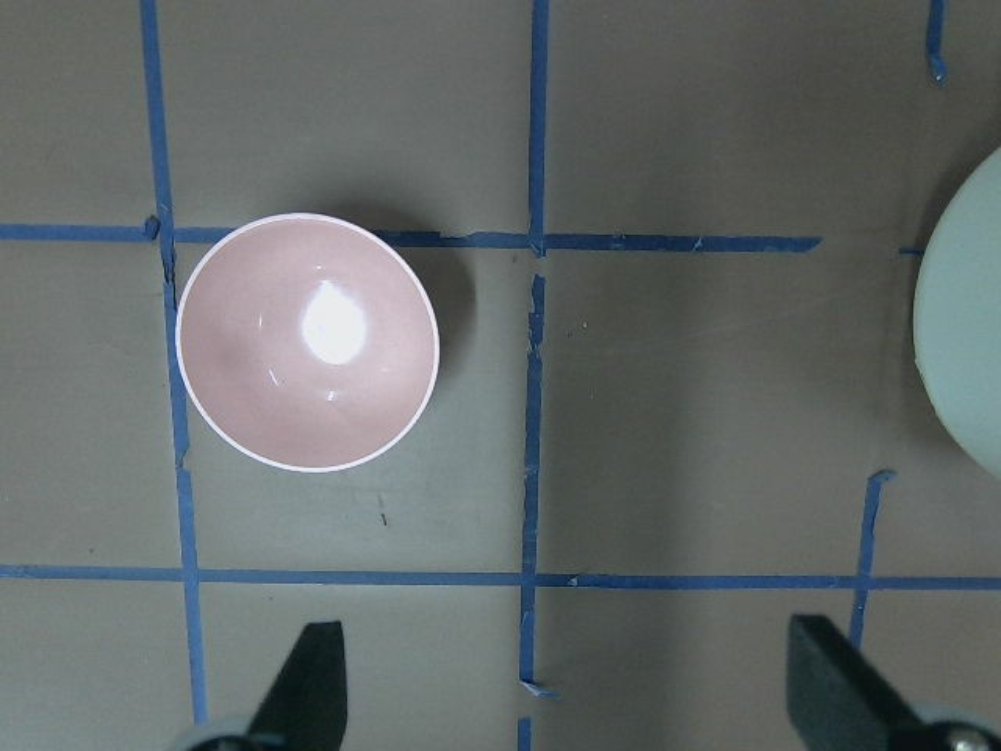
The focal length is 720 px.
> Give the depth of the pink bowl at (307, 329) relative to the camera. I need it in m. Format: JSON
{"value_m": 0.475}
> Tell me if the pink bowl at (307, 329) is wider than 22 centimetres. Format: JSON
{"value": false}
